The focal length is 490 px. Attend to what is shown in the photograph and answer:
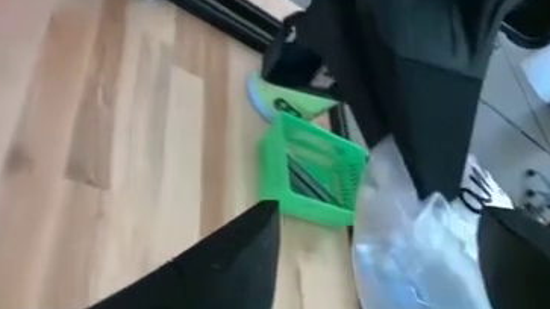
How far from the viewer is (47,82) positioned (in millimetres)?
459

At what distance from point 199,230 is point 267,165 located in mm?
122

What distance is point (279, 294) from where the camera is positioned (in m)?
0.52

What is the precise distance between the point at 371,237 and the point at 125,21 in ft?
1.70

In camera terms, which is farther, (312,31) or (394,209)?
(312,31)

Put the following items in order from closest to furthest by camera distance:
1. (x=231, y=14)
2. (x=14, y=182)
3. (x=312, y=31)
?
(x=312, y=31) → (x=14, y=182) → (x=231, y=14)

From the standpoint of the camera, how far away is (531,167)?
393.0 centimetres

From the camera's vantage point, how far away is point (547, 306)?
0.08m

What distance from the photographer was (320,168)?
0.66 meters

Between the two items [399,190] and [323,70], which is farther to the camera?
[323,70]

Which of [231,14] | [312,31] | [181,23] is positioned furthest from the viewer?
[231,14]

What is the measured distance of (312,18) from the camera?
17.0 centimetres

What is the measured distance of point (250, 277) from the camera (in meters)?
0.09

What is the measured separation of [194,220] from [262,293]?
0.40m

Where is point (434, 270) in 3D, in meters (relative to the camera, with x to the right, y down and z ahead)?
(0.034, 0.024, 0.101)

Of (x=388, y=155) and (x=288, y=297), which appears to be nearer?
(x=388, y=155)

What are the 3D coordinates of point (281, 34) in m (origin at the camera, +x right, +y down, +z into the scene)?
(0.003, -0.053, 0.214)

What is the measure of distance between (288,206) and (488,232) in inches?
18.16

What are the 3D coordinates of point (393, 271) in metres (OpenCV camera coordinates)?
(0.025, 0.025, 0.102)

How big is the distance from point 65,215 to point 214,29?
13.62 inches

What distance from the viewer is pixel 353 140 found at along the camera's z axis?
738 millimetres

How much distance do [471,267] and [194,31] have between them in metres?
0.58

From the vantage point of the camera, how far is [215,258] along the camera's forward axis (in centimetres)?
7.8
